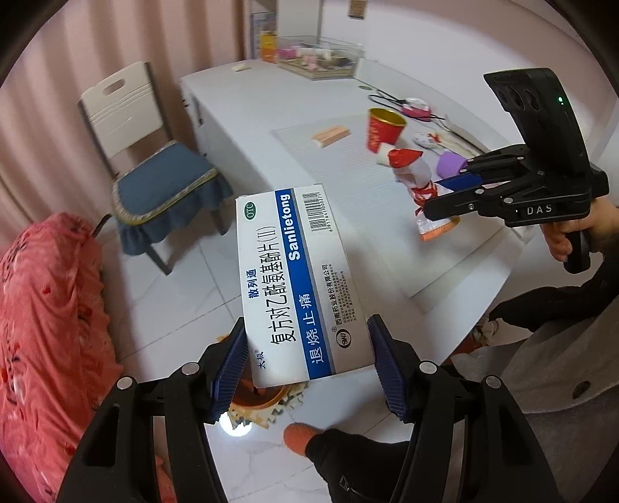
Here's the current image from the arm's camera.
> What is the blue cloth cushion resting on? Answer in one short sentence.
The blue cushion is on the seat of a chair.
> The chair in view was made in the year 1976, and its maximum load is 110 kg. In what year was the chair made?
1976
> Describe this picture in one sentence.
A black gripper holds up a white and blue box in a tiled room, while a person on the right uses another gripper to hold a red and white item over a white table.
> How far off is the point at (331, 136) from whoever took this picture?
about 406 millimetres
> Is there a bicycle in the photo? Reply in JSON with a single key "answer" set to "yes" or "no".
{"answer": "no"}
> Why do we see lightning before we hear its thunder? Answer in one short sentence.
Light travels much faster than sound.
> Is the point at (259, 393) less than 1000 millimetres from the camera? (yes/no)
yes
